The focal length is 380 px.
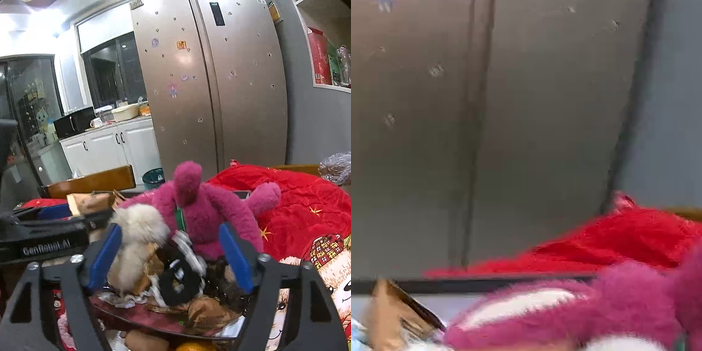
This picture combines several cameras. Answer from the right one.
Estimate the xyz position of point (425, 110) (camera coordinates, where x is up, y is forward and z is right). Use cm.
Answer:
(17.8, 97.0, -25.8)

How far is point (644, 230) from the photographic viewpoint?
340mm

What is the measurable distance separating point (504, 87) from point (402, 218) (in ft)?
1.616

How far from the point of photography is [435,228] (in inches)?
45.27

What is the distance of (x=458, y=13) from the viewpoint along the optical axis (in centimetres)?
88.2

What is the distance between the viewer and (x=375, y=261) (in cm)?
113.4

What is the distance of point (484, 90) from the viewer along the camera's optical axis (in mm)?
996

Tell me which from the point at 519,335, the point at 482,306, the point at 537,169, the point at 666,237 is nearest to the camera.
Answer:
the point at 519,335

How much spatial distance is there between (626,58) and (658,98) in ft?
0.504

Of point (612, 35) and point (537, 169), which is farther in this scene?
point (537, 169)

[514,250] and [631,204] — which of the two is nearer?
[631,204]

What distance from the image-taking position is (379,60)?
869 mm

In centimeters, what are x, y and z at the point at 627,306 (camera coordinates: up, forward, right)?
(-5.8, 16.4, 4.8)

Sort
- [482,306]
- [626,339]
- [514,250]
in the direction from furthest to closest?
1. [514,250]
2. [482,306]
3. [626,339]

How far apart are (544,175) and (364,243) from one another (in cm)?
59.9

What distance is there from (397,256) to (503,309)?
1.069 metres

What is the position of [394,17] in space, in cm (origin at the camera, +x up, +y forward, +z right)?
(40.1, 83.1, -29.6)

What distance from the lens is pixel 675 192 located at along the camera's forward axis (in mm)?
1059

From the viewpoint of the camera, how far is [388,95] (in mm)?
918

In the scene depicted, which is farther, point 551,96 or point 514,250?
point 514,250

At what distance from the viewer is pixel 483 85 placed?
989 millimetres

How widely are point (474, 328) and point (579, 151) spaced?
3.405 ft

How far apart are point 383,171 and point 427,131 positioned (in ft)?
0.560
